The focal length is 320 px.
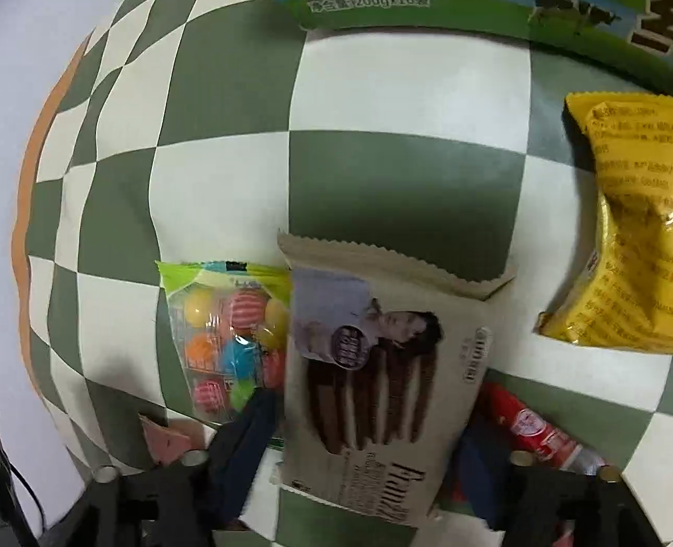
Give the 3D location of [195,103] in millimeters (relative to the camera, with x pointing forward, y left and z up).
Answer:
(133, 70, 86)

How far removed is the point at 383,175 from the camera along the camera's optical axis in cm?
10.4

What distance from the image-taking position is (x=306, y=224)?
117 millimetres

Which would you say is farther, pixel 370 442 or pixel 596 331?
pixel 370 442

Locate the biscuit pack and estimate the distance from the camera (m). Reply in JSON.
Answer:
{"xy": [380, 375], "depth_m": 0.095}

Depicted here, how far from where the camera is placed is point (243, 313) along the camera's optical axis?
0.126 meters

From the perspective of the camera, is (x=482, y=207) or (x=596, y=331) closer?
(x=596, y=331)

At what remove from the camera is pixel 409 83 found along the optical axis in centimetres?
9.6

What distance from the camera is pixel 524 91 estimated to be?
0.082 metres

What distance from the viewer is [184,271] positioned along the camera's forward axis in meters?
0.141

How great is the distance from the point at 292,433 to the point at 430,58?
0.146 metres

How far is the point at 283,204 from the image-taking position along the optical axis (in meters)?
0.119

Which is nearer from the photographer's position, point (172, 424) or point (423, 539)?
point (423, 539)

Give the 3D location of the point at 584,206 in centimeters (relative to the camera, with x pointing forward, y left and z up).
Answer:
(8.0, -8.0, 2.5)

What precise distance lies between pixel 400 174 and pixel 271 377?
0.090 m

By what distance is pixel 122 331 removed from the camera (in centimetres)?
16.6

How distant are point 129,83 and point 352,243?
0.214 metres

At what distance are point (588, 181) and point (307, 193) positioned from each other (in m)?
0.099
